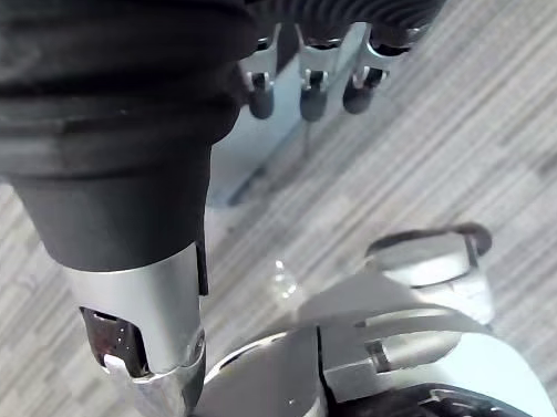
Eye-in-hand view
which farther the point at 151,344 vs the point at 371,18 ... The point at 371,18.
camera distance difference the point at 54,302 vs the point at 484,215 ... 314 mm.
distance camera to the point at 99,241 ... 59 mm.
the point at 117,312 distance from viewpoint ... 73 mm.
